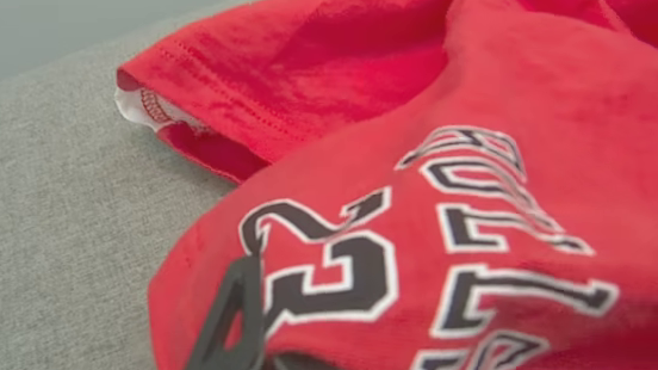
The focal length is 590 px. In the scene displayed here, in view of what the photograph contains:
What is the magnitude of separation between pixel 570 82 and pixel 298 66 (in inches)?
3.45

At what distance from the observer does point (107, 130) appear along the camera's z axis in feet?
0.79

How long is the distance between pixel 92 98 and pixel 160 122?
6.6 cm

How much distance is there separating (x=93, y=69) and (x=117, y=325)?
152mm

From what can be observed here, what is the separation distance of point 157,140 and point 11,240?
0.07 metres

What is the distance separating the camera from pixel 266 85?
0.20 m

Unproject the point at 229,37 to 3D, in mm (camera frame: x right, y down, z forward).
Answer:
(-34, -50, 202)

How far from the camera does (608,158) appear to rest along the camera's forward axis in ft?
0.48

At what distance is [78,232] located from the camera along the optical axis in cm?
20.2

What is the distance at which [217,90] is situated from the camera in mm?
201

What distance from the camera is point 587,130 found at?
0.15 meters

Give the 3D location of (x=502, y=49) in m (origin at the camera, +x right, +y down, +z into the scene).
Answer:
(0.046, -0.036, 0.169)

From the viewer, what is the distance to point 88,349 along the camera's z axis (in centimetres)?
16.9

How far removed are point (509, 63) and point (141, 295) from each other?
0.421ft

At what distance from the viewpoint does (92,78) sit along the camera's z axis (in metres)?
0.27

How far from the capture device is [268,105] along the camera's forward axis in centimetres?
20.4

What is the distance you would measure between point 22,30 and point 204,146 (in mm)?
402

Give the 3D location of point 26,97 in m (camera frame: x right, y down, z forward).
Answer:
(-0.145, -0.043, 0.269)
